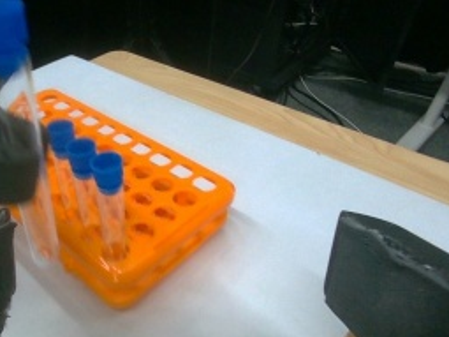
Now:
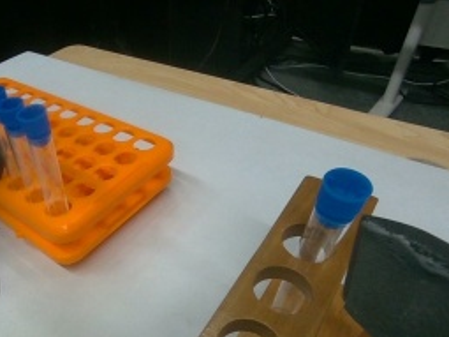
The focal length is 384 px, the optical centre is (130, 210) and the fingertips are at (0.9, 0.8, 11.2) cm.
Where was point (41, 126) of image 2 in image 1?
[115, 177]
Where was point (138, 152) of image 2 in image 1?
[198, 192]
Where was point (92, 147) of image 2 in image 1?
[149, 181]
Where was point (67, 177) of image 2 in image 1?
[123, 212]
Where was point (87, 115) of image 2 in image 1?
[142, 142]
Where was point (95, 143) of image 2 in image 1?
[153, 177]
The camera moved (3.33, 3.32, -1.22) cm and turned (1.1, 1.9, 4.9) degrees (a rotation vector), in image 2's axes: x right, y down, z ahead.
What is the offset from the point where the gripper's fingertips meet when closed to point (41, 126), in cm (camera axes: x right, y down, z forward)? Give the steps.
Same point in image 1: (115, 177)
Lens distortion: small
With the camera's turn undone = (115, 177) rotated by (-1.1, -1.9, -4.9) degrees = (100, 186)
Shift in y = 186 − 126 = 60 px
Pixels from centre = 186 − 210 = -24 px
Depth = (focal length × move down − pixels from centre × move ahead) ÷ shift = (384 × 3.32 − (-24) × (-1.22)) ÷ 60 = (1274.88 − 29.28) ÷ 60 = 1245.6 ÷ 60 = 20.8 cm
Right of the camera = (x − centre x) × depth ÷ focal length = (41 − 130) × 20.8 ÷ 384 = -4.8 cm
Down from the camera = (y − centre y) × depth ÷ focal length = (126 − 210) × 20.8 ÷ 384 = -4.5 cm
Offset = (right, down, depth) − fingertips = (-4.8, -4.5, 20.8) − (0.9, 0.8, 11.2) = (-5.7, -5.3, 9.6) cm
If I closed now, would that point be between the fingertips? no
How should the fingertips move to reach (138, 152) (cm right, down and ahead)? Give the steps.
Same point in image 1: (198, 192)
Lens distortion: small
With the camera's turn undone = (198, 192) rotated by (-1.1, -1.9, -4.9) degrees = (183, 194)
Shift in x = 183 − 138 = 45 px
Pixels from centre = 183 − 130 = 53 px
Depth = (focal length × move right − pixels from centre × move ahead) ÷ shift = (384 × 3.33 − 53 × (-1.22)) ÷ 45 = (1278.72 − (-64.66)) ÷ 45 = 1343.38 ÷ 45 = 29.9 cm
Right of the camera = (x − centre x) × depth ÷ focal length = (138 − 130) × 29.9 ÷ 384 = 0.6 cm
Down from the camera = (y − centre y) × depth ÷ focal length = (152 − 210) × 29.9 ÷ 384 = -4.5 cm
Offset = (right, down, depth) − fingertips = (0.6, -4.5, 29.9) − (0.9, 0.8, 11.2) = (-0.3, -5.3, 18.7) cm
If I closed now, would that point be between the fingertips? no
